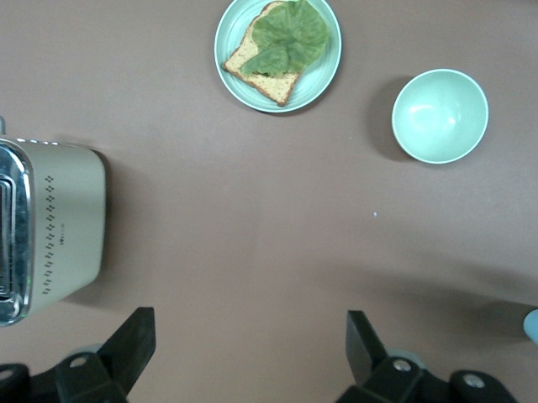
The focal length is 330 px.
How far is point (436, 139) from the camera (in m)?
0.508
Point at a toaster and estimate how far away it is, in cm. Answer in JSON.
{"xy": [53, 193], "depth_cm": 43.9}
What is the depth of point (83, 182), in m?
0.503
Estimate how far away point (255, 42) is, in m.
0.501
